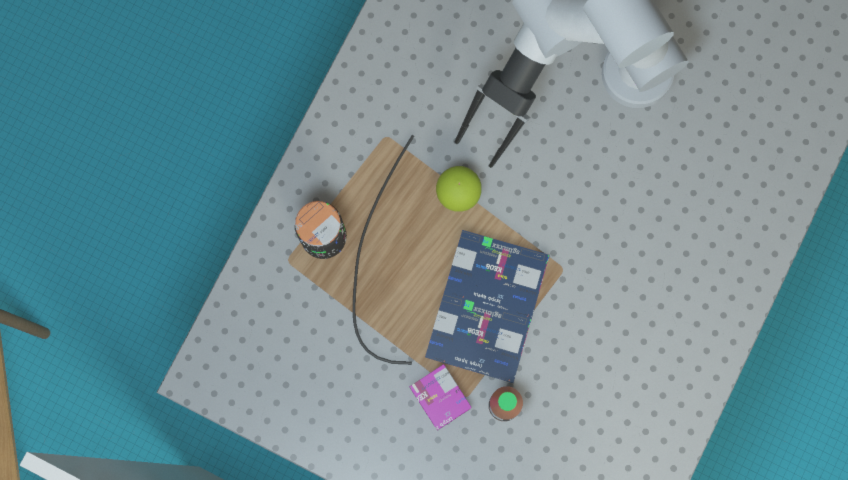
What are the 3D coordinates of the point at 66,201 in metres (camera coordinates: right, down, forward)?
(-0.860, -0.093, 3.486)

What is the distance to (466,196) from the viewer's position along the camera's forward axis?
2.49 m

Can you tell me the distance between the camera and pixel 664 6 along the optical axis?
2.62 m

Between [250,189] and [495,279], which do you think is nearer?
[495,279]

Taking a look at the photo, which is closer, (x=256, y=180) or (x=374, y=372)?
(x=374, y=372)

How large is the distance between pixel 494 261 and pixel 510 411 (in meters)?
0.28

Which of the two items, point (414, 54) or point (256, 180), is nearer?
point (414, 54)

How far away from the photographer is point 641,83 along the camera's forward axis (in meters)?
2.43

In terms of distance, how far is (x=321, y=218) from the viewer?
2417mm

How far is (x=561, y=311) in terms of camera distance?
2.53 metres

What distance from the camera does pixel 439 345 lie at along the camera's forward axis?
2504mm

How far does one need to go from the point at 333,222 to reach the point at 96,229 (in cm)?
123.4

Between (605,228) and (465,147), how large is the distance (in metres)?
0.29

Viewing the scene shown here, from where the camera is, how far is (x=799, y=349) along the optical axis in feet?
11.19

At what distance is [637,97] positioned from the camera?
255.4cm

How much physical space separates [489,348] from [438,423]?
158 mm

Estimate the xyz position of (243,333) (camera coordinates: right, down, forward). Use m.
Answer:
(-0.314, 0.163, 2.526)
